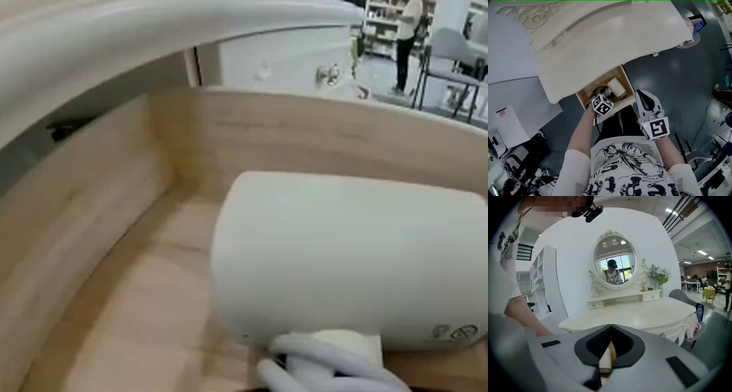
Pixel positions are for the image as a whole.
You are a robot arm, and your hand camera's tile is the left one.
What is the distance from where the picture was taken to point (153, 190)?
22.4 cm

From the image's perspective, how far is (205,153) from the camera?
210 mm

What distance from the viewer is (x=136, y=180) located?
0.694 feet

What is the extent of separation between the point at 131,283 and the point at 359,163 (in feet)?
0.541

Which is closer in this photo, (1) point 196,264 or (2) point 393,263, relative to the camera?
(2) point 393,263

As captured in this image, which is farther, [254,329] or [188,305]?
[188,305]

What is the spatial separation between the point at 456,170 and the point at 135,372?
0.218 meters

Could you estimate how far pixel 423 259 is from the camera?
6.9 centimetres

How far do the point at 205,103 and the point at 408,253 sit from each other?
0.168 meters

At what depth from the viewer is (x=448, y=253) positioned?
0.067 m

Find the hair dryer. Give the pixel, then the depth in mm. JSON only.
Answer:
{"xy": [366, 256], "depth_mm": 75}

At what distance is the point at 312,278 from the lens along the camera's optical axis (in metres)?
0.078

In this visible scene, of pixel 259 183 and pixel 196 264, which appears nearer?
pixel 259 183

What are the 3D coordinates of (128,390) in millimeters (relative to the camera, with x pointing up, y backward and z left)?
(-92, -110, 68)

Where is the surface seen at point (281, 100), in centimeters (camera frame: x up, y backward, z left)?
(6.1, -16.4, -2.1)

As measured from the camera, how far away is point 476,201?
3.01 inches

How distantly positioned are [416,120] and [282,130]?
84 millimetres

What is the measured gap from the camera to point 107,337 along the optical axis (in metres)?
0.138
